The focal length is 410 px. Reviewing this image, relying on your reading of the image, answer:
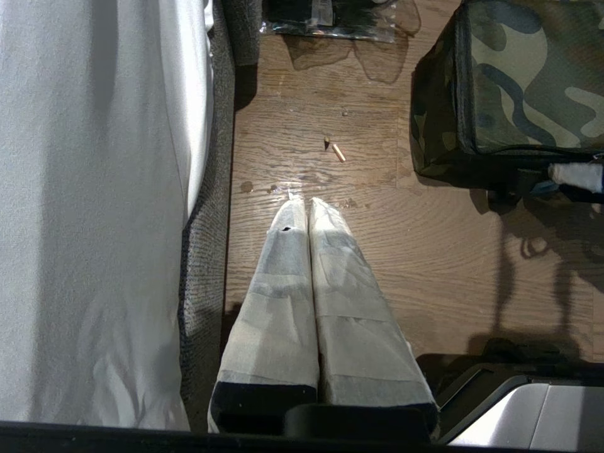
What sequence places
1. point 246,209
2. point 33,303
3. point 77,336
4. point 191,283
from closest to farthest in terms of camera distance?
point 33,303 → point 77,336 → point 191,283 → point 246,209

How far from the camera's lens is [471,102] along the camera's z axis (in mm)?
516

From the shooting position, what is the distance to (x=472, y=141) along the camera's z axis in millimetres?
518

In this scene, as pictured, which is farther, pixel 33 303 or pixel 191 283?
pixel 191 283

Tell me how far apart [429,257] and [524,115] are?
0.243 metres

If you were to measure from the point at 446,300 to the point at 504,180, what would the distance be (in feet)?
0.651

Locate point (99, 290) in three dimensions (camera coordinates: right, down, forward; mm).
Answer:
(-76, 24, 147)

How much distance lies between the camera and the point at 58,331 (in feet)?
0.390

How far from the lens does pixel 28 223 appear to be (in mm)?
105

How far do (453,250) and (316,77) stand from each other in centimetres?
35.7

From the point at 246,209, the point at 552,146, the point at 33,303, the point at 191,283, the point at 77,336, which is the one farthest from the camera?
the point at 246,209

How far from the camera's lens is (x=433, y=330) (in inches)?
25.72

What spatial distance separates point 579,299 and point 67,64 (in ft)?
2.523

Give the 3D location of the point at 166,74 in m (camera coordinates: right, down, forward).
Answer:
(-0.078, -0.087, 0.228)

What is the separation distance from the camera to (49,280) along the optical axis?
0.114 meters

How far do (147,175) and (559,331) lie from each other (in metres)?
0.695

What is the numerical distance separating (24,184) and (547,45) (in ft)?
1.955

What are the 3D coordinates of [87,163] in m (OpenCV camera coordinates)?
(-0.075, -0.022, 0.136)

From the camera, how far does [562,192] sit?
2.217 feet

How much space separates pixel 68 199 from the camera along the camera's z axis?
124 millimetres

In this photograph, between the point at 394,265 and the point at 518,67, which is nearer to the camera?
the point at 518,67

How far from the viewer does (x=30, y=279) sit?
105 mm

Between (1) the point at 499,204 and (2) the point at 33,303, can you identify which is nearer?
(2) the point at 33,303
